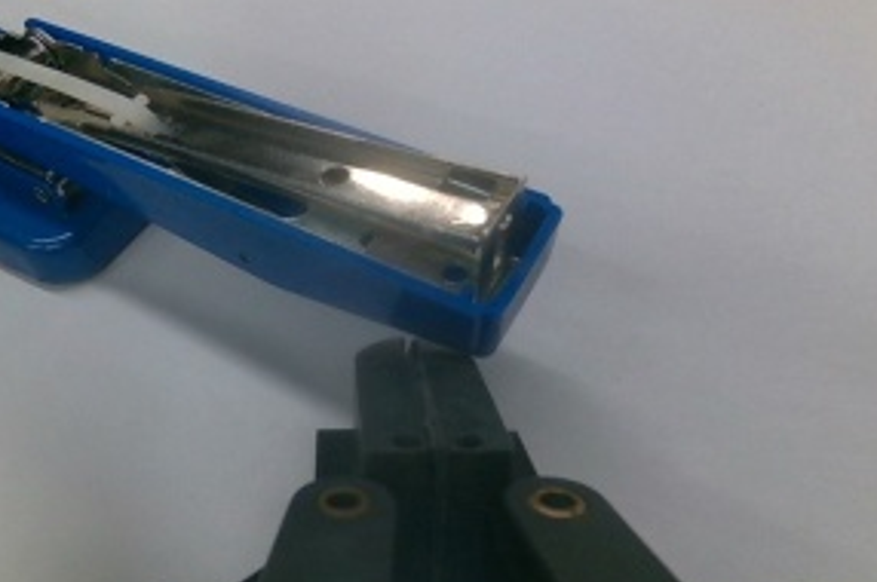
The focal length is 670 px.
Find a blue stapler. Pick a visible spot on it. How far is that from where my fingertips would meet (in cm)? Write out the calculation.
Where the fingertips would meet: pixel (401, 390), depth ~ 11.2 cm
Blue stapler: pixel (32, 139), depth ~ 12.0 cm
Forward = object depth - fingertip depth = 12.0 - 11.2 = 0.8 cm
Right of the fingertips ~ -6.6 cm
Down from the fingertips ~ -4.5 cm
Total distance = sqrt(forward**2 + right**2 + down**2) = sqrt(0.8**2 + (-6.6)**2 + (-4.5)**2) = 8.0 cm
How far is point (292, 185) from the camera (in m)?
0.099
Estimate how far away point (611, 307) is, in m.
0.129
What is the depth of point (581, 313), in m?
0.128
